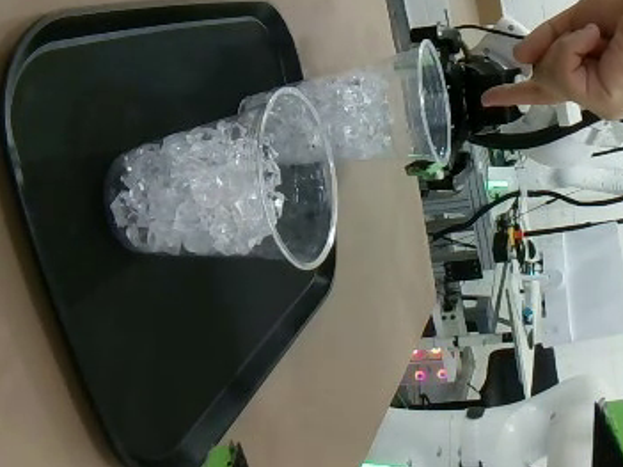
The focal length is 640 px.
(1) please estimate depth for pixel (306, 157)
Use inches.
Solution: 14.2
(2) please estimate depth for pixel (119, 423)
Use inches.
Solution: 13.2
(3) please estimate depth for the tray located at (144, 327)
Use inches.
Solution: 14.4
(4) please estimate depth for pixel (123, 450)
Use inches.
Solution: 12.6
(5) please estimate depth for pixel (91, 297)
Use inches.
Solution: 12.9
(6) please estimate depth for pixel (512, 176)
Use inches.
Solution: 97.2
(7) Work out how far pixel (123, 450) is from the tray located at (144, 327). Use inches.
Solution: 3.0
